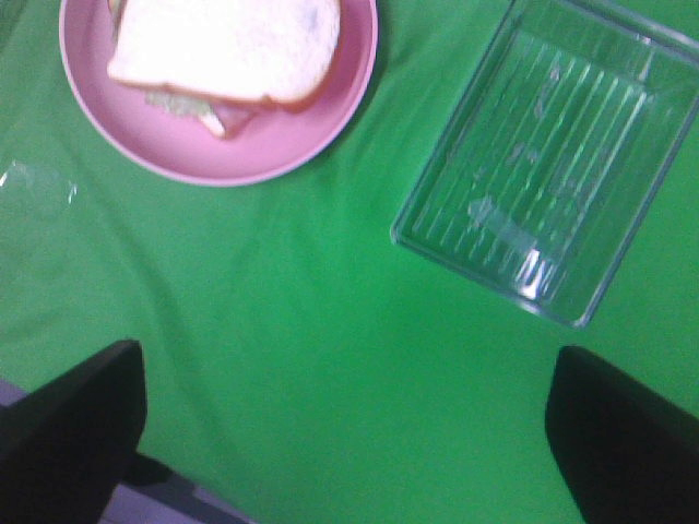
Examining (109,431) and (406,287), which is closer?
(109,431)

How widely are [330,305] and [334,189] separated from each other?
8.2 cm

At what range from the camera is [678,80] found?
37.7 centimetres

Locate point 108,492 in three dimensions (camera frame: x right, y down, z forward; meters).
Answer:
(-0.046, 0.048, 0.105)

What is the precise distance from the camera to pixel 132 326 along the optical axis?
38.9 cm

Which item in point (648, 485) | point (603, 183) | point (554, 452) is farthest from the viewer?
point (603, 183)

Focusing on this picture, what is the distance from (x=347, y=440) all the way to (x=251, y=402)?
2.88 inches

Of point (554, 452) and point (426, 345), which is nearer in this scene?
point (554, 452)

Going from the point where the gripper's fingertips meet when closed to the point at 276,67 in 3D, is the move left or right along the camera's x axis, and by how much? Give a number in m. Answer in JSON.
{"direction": "left", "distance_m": 0.045}

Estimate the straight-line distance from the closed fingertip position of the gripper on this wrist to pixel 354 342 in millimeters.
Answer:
269

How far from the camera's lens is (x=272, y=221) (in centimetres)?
38.6

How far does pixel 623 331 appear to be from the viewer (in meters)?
0.383

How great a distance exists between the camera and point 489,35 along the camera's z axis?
382 millimetres

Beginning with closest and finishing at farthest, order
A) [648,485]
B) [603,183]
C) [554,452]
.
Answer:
1. [648,485]
2. [554,452]
3. [603,183]

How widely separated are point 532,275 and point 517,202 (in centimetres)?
5.2

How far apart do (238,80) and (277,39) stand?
0.035 metres

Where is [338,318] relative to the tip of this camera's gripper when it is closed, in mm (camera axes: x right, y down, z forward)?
(-8, 22, 266)

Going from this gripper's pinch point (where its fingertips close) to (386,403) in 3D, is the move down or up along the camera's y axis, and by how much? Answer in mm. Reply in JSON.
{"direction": "down", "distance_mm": 82}

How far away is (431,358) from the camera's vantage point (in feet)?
1.264

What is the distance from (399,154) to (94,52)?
21.6cm

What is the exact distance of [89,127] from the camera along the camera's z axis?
38.5cm

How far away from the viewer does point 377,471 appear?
388mm

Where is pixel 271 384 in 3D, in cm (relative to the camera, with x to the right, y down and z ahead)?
(-5.5, 10.1, 38.8)

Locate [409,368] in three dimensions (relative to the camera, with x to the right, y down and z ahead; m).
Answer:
(0.042, 0.089, 0.386)

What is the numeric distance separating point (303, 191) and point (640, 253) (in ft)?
0.784

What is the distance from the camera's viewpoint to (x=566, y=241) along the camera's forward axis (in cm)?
38.1
